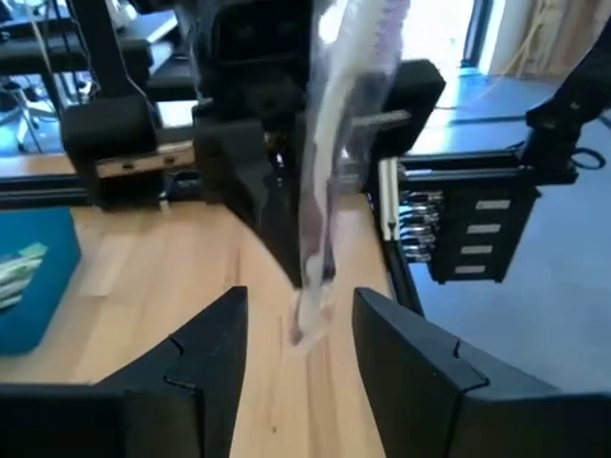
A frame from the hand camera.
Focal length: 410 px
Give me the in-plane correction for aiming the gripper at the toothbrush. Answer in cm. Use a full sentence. To line the gripper up with the toothbrush, it should move 1.6 centimeters right and 6.2 centimeters up.
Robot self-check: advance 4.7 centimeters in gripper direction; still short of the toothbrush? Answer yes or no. No.
